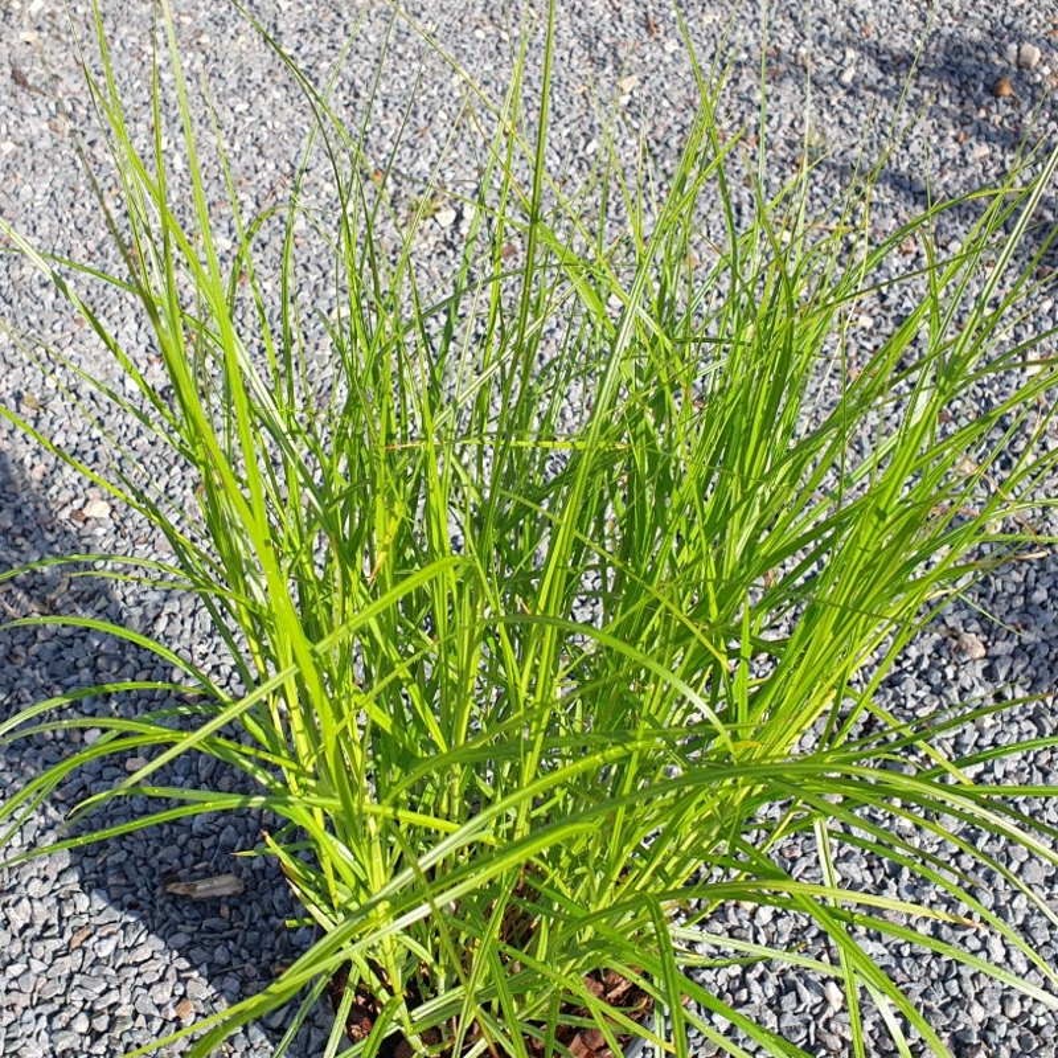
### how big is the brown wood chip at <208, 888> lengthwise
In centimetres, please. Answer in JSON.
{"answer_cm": 5}

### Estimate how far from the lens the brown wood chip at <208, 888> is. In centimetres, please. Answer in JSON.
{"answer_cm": 128}

